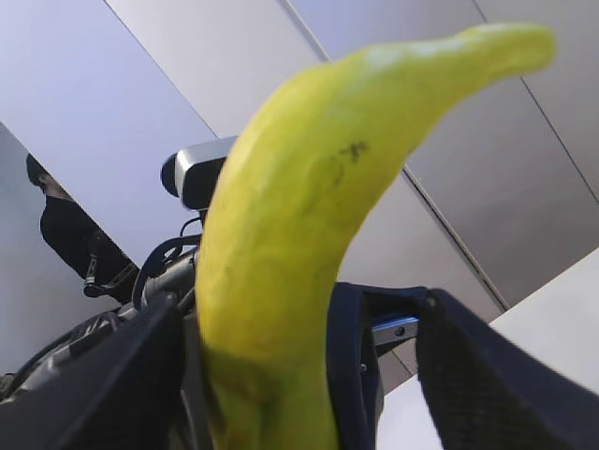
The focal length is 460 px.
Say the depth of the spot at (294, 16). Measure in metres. 1.2 meters
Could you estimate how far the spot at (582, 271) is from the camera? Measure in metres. 0.8 meters
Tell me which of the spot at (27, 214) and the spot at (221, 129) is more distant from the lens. the spot at (27, 214)
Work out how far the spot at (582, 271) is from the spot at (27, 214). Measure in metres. 2.1 meters
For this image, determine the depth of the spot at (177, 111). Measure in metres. 1.3 meters
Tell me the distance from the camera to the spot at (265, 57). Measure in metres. 1.2 meters
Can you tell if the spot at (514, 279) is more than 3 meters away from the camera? no
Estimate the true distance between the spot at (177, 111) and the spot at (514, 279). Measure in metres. 1.1 meters
